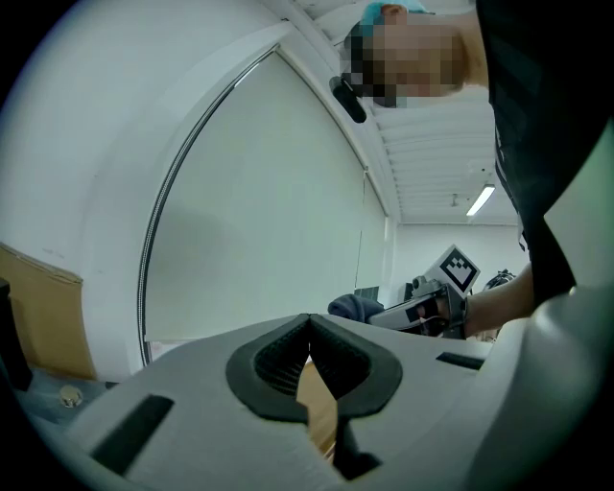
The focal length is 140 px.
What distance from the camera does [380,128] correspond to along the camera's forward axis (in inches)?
65.19

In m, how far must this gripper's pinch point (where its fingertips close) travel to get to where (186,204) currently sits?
0.554

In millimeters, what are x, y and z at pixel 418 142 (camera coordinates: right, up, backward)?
(1669, 1556, -1590)

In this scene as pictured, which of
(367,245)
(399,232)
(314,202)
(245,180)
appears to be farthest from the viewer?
(399,232)

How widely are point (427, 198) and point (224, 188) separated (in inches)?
150.72

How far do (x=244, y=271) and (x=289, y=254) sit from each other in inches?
10.92

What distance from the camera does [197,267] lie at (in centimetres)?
43.8

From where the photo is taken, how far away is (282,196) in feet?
2.491

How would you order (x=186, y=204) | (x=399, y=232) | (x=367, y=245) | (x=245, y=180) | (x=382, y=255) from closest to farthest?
(x=186, y=204) → (x=245, y=180) → (x=367, y=245) → (x=382, y=255) → (x=399, y=232)

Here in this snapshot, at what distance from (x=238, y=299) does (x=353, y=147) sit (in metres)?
2.156

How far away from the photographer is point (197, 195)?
1.414 feet

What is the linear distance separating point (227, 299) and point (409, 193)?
147.99 inches

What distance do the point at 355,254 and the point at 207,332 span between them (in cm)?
148.7

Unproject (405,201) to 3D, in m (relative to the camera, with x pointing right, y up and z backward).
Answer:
(2.434, 1.089, -3.152)

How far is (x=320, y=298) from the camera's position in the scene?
1.037 metres

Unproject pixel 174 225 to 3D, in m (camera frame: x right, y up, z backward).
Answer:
(-0.442, 0.064, -0.377)

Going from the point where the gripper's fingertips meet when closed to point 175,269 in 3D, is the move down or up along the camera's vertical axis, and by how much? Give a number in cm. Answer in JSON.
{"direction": "down", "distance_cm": 2.9}

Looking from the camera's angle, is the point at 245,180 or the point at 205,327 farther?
the point at 245,180

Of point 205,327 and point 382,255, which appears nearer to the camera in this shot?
point 205,327

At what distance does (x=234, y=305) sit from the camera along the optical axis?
543 millimetres

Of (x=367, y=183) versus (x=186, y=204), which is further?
(x=367, y=183)

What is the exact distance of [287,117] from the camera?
0.767 metres

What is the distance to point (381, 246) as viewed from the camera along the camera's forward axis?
2732mm

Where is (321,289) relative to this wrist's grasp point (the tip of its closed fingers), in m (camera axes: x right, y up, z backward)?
(0.096, -0.275, -0.941)

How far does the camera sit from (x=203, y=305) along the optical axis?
1.465 feet

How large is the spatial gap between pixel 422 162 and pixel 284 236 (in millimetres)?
2756

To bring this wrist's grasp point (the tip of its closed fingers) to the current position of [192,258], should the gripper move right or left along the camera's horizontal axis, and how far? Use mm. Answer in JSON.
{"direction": "left", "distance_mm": 411}
